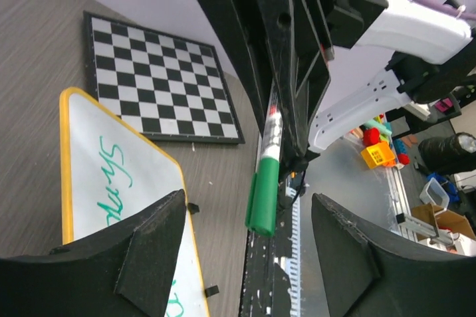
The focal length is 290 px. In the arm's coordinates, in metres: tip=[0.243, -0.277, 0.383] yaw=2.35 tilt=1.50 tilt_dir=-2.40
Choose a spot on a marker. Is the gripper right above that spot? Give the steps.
Marker: pixel (262, 197)
Spot straight below the gripper: (246, 195)
Error right in the image ~ 0.001 m
Error up in the image ~ -0.008 m
Image right, in the arm's axes = (cos(yaw), sin(yaw)) = (cos(2.35), sin(2.35)) = (-0.703, 0.711)
Image up, in the arm's axes = (-sin(yaw), cos(yaw)) = (-0.711, -0.703)
Move = error right * image right + error up * image up = 0.001 * (-0.703, 0.711) + (-0.008) * (-0.711, -0.703) = (0.005, 0.006) m
Goal = tip + move = (0.243, -0.277) + (0.005, 0.006) = (0.248, -0.271) m
Length of the move = sqrt(0.005**2 + 0.006**2) = 0.008 m
Lined up (within 0.02 m)? 0.008 < 0.02, so yes
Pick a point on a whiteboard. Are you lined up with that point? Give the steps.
Whiteboard: pixel (121, 173)
Spot straight below the gripper: (246, 195)
Error right in the image ~ -0.057 m
Error up in the image ~ 0.104 m
Image right, in the arm's axes = (cos(yaw), sin(yaw)) = (cos(2.35), sin(2.35)) = (-0.703, 0.711)
Image up, in the arm's axes = (-sin(yaw), cos(yaw)) = (-0.711, -0.703)
Move = error right * image right + error up * image up = -0.057 * (-0.703, 0.711) + 0.104 * (-0.711, -0.703) = (-0.034, -0.114) m
Goal = tip + move = (0.243, -0.277) + (-0.034, -0.114) = (0.209, -0.391) m
Length of the move = sqrt((-0.034)**2 + (-0.114)**2) = 0.119 m
Lined up (within 0.02 m)? 0.119 >= 0.02, so no
